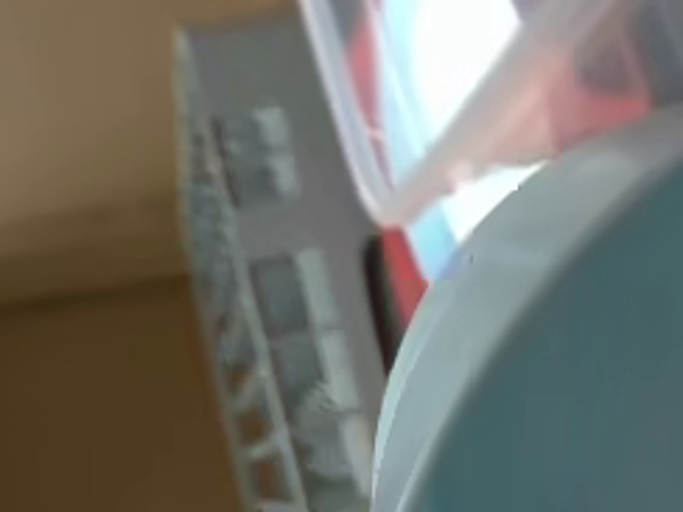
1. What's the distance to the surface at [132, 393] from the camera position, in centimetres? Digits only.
113.0
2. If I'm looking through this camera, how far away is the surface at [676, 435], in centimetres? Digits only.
13.4
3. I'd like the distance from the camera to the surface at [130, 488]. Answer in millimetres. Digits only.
1093
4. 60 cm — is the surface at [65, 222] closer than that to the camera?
no
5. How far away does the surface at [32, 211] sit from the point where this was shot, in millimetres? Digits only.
1019
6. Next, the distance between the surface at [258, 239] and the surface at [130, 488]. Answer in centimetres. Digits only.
64.5
